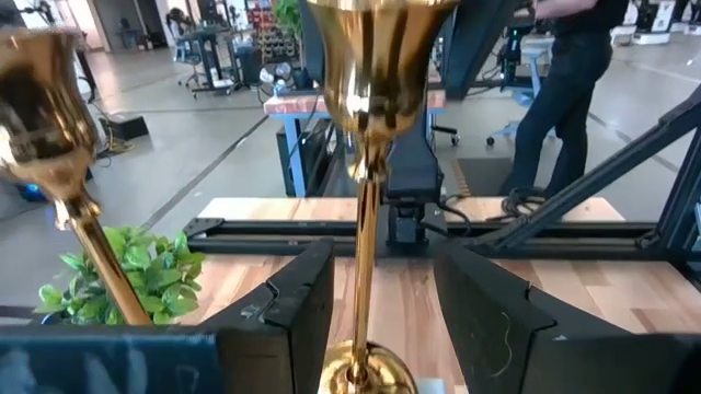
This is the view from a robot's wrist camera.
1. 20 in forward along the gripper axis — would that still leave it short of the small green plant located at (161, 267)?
no
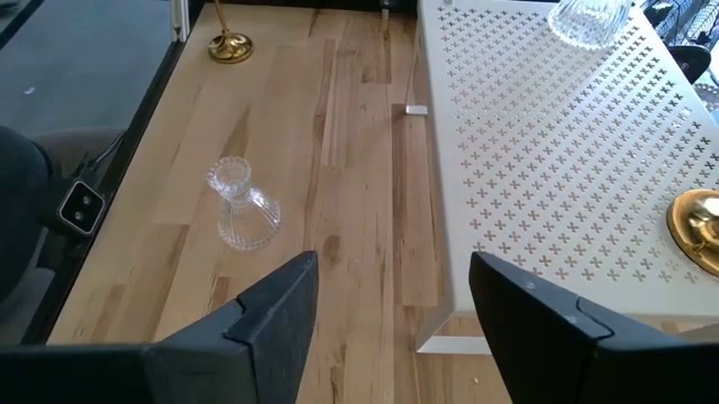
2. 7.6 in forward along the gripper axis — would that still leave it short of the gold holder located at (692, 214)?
no
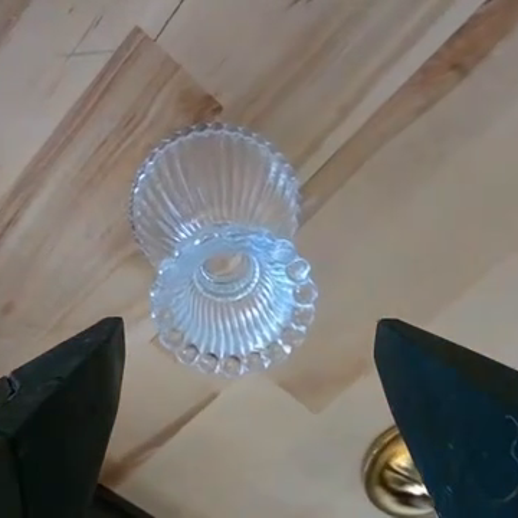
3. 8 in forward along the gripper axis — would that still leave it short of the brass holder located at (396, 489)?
no
